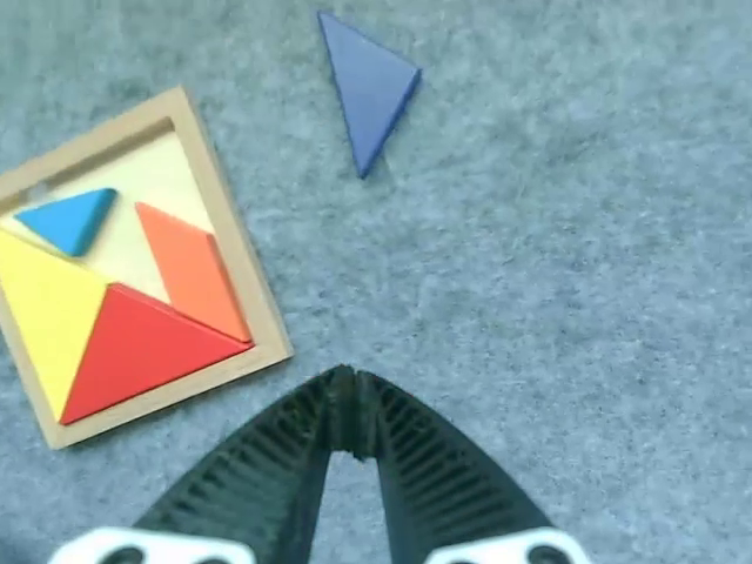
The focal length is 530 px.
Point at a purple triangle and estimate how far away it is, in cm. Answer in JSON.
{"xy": [370, 88], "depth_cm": 20.9}
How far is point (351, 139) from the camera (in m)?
0.212
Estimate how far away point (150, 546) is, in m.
0.072
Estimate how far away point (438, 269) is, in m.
0.219
